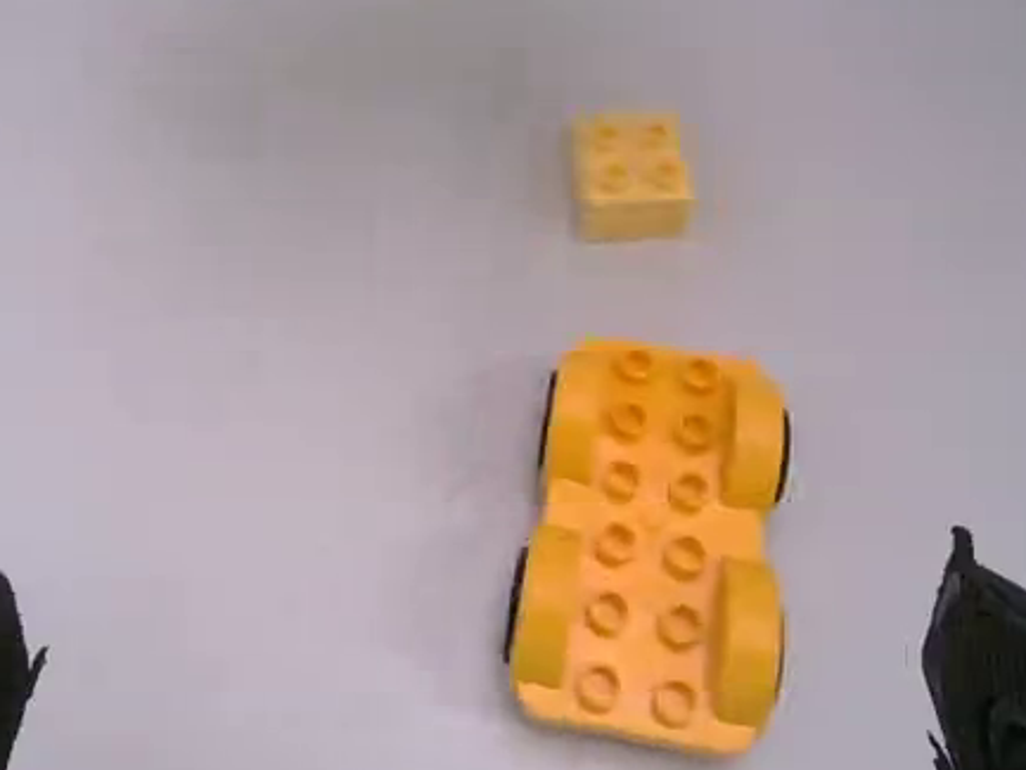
If you index the photo as a matrix with rows counted from the top, does the yellow block at (650,624) sit in an earlier row than the yellow rectangular plastic brick at (633,193)? Format: JSON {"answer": "no"}
Plotting raw top-origin pixel (x, y) centers on a standard y-up chart, which point sits nearer the chart's bottom, the yellow block at (650,624) or the yellow rectangular plastic brick at (633,193)? Format: JSON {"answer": "the yellow rectangular plastic brick"}
